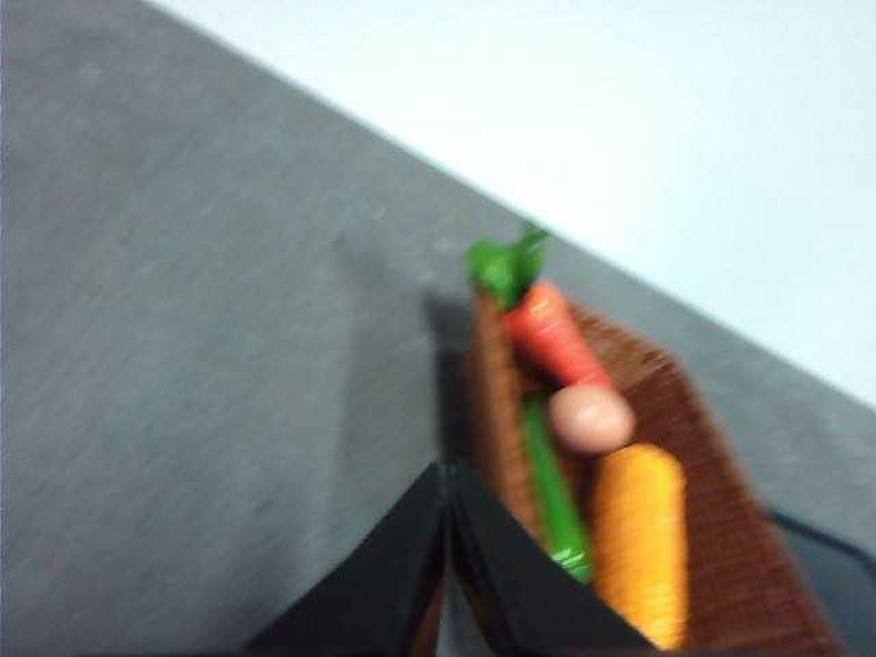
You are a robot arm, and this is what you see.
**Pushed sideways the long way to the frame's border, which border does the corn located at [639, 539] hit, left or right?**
left

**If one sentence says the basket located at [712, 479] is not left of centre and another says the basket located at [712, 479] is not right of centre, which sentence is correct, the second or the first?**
the first

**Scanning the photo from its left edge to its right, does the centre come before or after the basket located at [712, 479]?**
before

